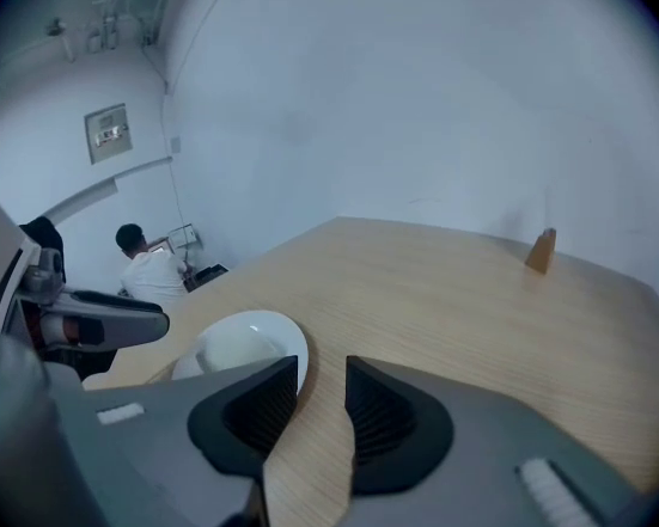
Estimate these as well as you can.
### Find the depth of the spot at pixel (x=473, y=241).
12 inches, roughly.

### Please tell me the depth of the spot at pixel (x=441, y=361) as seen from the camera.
Looks like 6 inches.

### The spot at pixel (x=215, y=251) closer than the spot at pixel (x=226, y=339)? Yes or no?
No.

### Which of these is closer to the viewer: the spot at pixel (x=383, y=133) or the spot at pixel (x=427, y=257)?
The spot at pixel (x=427, y=257) is the nearer one.

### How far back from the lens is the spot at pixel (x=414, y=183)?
It's about 16 inches away.

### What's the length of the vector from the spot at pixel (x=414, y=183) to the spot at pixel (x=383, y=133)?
About 6 inches, straight-line.

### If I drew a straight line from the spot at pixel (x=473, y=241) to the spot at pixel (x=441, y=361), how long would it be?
approx 12 inches

